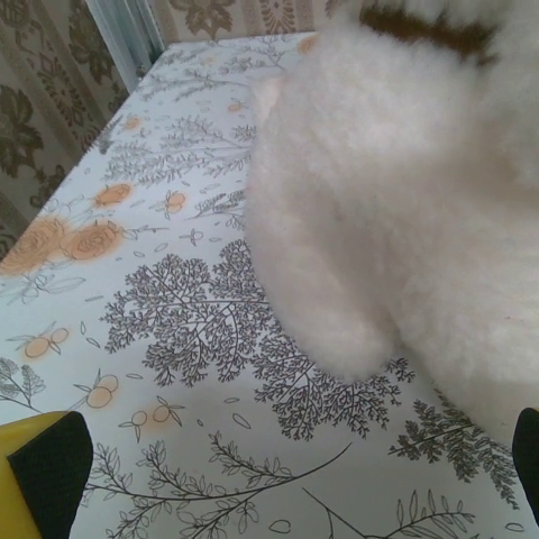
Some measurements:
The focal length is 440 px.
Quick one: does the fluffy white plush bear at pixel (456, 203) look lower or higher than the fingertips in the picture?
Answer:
Higher.
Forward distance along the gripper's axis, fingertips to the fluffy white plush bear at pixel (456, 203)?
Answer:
1.4 centimetres.
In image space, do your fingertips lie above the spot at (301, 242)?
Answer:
No.
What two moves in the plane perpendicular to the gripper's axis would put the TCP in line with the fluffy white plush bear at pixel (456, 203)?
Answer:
3.1 centimetres right / 4.6 centimetres up.
